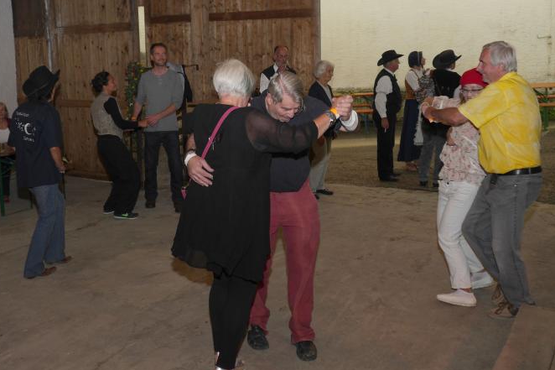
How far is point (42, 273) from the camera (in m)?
4.252
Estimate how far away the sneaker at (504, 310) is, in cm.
352.0
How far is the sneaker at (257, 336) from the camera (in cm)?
329.0
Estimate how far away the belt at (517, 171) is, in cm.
353.0
